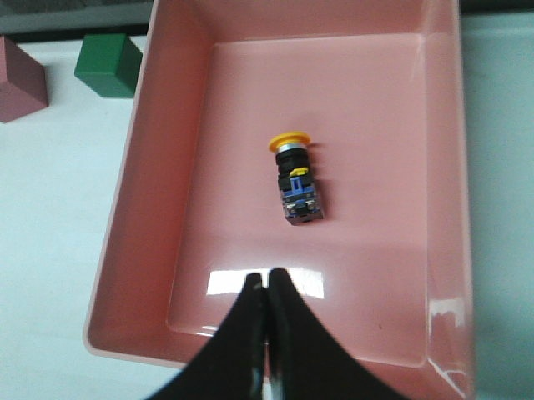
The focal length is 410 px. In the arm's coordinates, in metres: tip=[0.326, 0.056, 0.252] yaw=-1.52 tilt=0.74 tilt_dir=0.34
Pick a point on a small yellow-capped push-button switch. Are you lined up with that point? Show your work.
Small yellow-capped push-button switch: at (295, 182)
Going straight down, the gripper lands at: (342, 321)
Error right in the picture ≈ -0.024 m
Error up in the picture ≈ 0.103 m
Picture right, in the arm's axes = (cos(yaw), sin(yaw)) = (cos(-1.52), sin(-1.52)) = (0.051, -0.999)
Picture up, in the arm's axes = (-sin(yaw), cos(yaw)) = (0.999, 0.051)
Move = error right * picture right + error up * picture up = -0.024 * (0.051, -0.999) + 0.103 * (0.999, 0.051) = (0.102, 0.029) m
Goal = tip + move = (0.326, 0.056) + (0.102, 0.029) = (0.428, 0.085) m
Distance to move = sqrt(0.102^2 + 0.029^2) = 0.106 m
Lined up (within 0.02 m)? 0.106 >= 0.02, so no
